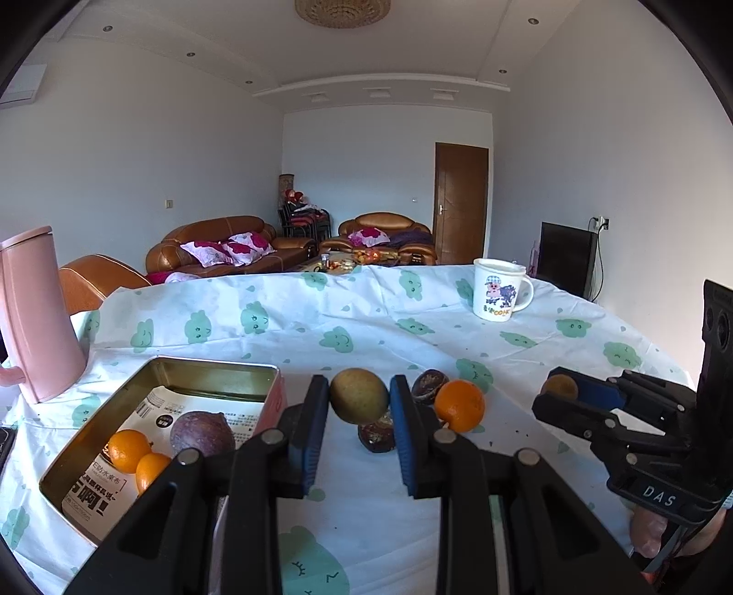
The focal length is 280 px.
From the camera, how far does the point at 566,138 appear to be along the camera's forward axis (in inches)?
60.93

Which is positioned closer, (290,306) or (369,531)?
(369,531)

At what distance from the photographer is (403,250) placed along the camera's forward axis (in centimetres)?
343.2

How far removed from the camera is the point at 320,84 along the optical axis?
9.629 feet

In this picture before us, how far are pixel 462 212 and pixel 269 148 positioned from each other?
3.316m

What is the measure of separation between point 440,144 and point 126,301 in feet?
15.237

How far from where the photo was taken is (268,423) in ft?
0.593

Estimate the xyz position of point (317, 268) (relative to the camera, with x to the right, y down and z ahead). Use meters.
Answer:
(-0.313, -0.337, 2.079)

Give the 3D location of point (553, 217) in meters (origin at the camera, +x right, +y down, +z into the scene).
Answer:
(1.807, -0.887, 2.028)

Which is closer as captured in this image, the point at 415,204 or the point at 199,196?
the point at 199,196

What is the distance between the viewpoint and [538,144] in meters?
2.075

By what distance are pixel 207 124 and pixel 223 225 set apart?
1.356 meters

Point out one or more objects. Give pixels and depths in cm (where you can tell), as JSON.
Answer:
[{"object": "pink tin", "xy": [270, 408], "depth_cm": 19.0}, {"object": "white cartoon mug", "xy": [499, 289], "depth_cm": 43.0}, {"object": "purple passion fruit", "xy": [202, 434], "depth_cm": 15.0}, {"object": "pink kettle", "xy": [36, 311]}, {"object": "greenish-brown round fruit", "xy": [358, 396], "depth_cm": 11.3}]

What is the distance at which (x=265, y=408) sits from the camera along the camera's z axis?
0.592 feet

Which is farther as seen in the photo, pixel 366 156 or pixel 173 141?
pixel 366 156

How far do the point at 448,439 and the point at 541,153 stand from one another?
3.186m

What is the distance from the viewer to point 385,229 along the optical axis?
394.0 centimetres

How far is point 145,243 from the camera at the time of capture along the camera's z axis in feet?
6.705
